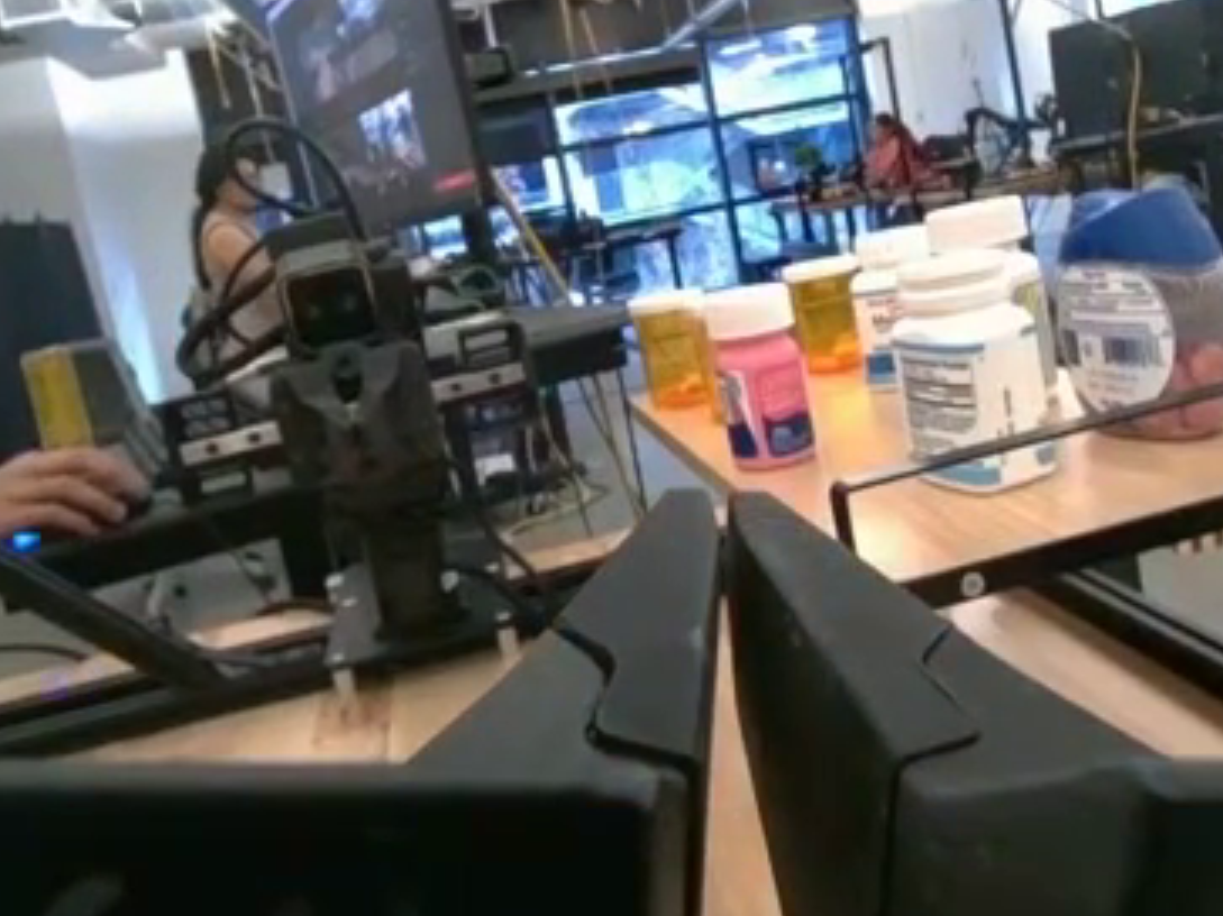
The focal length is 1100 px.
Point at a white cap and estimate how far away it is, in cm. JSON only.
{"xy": [982, 223], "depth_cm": 50.0}
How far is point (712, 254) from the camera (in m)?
5.319
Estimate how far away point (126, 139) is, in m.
4.958
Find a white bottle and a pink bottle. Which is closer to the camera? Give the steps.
White bottle: pixel (965, 335), depth ≈ 38.5 cm
Pink bottle: pixel (749, 314), depth ≈ 48.9 cm
Depths: 38.5 < 48.9
Closer: white bottle
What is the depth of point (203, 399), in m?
0.538
